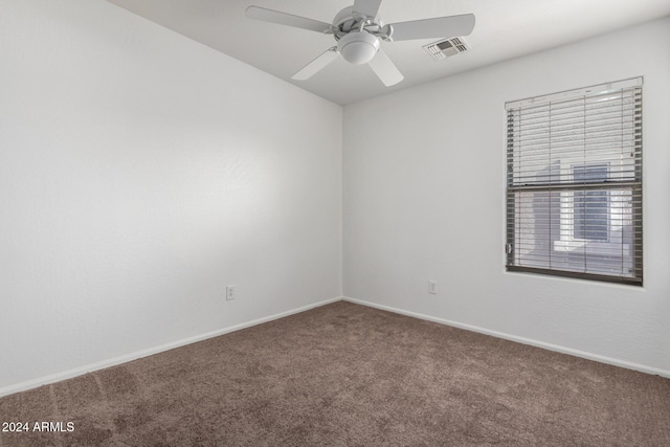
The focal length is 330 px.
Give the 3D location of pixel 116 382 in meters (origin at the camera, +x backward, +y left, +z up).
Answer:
(-2.03, 1.35, -0.98)

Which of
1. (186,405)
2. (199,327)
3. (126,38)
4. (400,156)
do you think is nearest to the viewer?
(186,405)

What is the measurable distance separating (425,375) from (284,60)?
279cm

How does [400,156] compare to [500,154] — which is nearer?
[500,154]

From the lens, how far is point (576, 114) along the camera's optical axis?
8.48 feet

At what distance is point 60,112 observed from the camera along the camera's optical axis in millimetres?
2027

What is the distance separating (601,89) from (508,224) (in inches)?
47.5

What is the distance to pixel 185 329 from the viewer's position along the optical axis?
2.66 metres

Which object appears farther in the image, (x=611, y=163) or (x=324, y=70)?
(x=324, y=70)

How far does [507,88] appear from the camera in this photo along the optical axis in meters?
2.87

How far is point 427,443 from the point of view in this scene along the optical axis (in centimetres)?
153

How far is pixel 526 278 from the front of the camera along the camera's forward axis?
2.79 m

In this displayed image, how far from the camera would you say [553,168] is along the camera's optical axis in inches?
107

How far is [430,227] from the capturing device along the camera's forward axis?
335cm

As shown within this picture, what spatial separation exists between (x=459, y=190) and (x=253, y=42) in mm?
2231

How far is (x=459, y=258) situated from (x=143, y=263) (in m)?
2.71

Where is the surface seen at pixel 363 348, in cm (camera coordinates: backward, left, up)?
(-265, -23, -101)

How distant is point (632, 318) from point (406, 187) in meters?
2.09

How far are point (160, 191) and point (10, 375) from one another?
138 centimetres

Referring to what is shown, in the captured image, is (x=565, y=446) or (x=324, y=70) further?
(x=324, y=70)

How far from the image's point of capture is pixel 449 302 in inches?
127

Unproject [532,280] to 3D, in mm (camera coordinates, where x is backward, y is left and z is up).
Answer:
(-2762, -1661, -476)

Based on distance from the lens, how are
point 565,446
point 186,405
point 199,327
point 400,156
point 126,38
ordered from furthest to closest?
point 400,156 > point 199,327 > point 126,38 > point 186,405 > point 565,446
